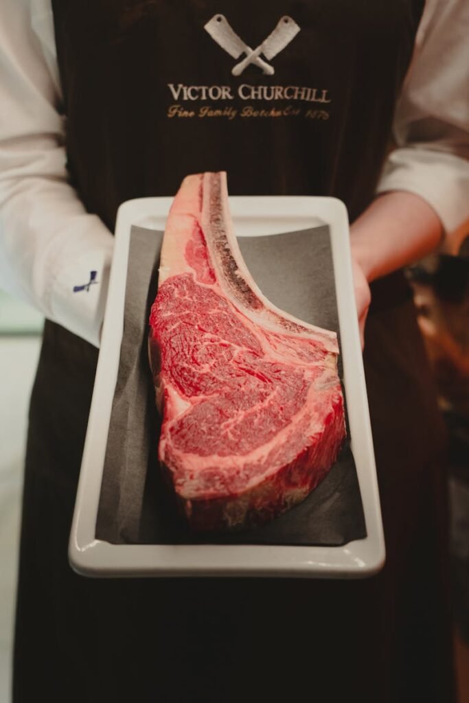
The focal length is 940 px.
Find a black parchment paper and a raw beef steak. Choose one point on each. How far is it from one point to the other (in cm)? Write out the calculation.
Black parchment paper: pixel (138, 415), depth ≈ 76.8 cm
Raw beef steak: pixel (234, 375), depth ≈ 77.8 cm
Gap across the image ≈ 8.5 cm
Depth gap = 77.8 - 76.8 = 1.0 cm
Straight-line distance = sqrt(gap across the image^2 + depth gap^2) = sqrt(8.5^2 + 1.0^2) = 8.6 cm
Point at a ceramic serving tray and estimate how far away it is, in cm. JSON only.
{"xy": [356, 399], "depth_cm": 76.9}
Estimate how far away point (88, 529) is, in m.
0.69
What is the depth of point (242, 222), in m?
0.91
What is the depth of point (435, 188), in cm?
106.5
